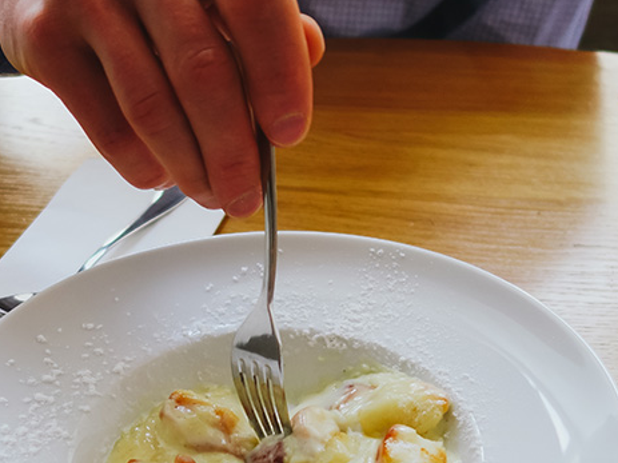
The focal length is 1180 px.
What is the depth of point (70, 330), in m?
0.48
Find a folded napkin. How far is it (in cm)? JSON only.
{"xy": [66, 247], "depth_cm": 57.4}
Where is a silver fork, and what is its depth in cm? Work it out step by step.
Pixel: (263, 330)
Edges: (260, 439), (263, 132)
Apparent span = √((263 − 260)² + (439 − 132)²) = 307 px
Actual span ≈ 12.0 cm
Depth = focal length × actual span ÷ apparent span = 1180 × 12.0 ÷ 307 = 46.1 cm
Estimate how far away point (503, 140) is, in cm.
66.2
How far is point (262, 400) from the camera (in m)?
0.46
